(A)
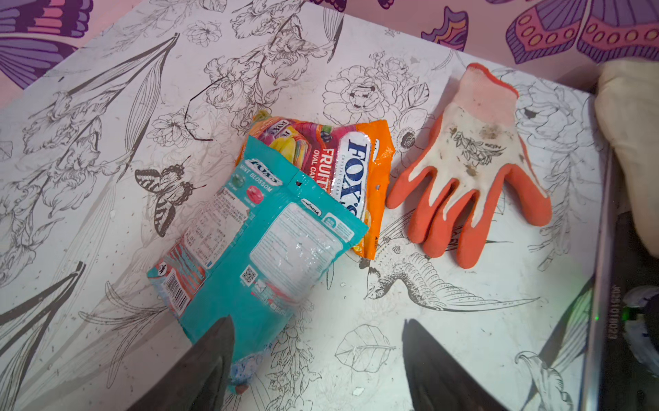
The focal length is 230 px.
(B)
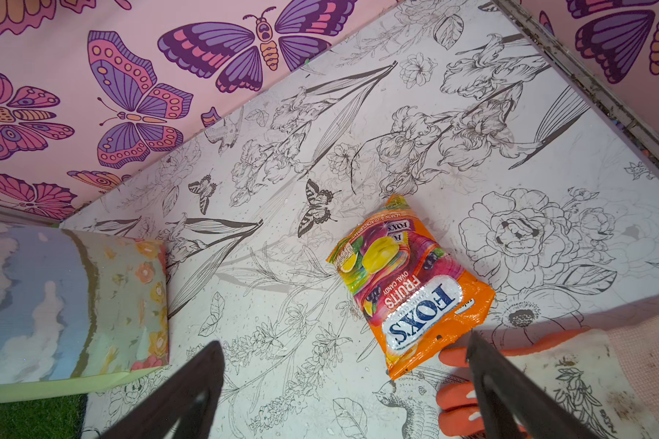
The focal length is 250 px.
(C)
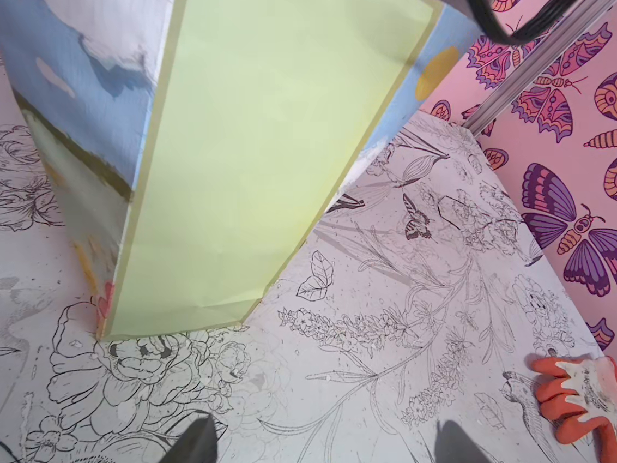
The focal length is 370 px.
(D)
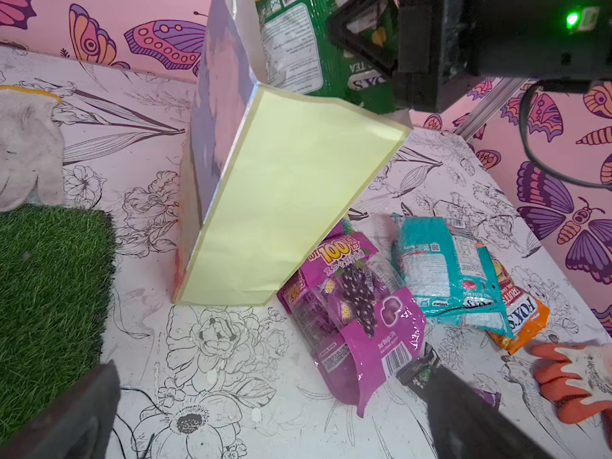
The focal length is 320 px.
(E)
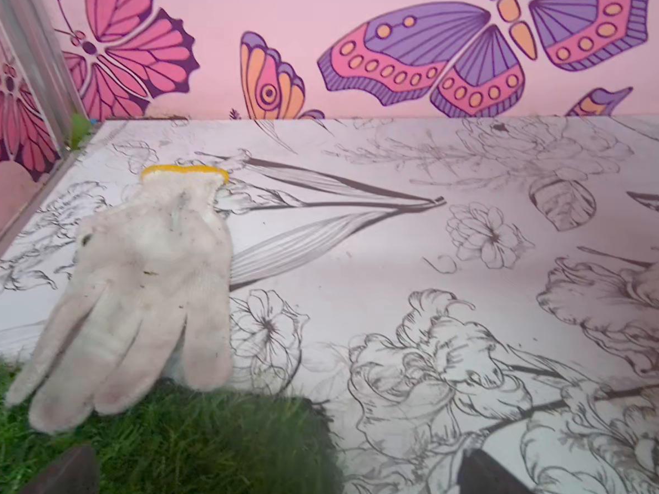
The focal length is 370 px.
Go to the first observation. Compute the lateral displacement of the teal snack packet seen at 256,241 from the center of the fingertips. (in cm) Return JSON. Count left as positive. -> {"left_cm": 4.8}
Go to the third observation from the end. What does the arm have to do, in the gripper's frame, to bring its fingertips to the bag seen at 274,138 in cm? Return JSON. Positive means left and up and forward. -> {"left_cm": 2.1, "up_cm": 4.7, "forward_cm": 11.3}
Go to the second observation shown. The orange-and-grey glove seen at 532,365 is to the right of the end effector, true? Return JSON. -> {"estimate": true}
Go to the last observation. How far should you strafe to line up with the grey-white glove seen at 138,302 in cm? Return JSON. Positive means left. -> {"left_cm": 8.2}
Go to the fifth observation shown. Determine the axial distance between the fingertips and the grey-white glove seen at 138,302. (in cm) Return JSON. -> {"estimate_cm": 13.7}
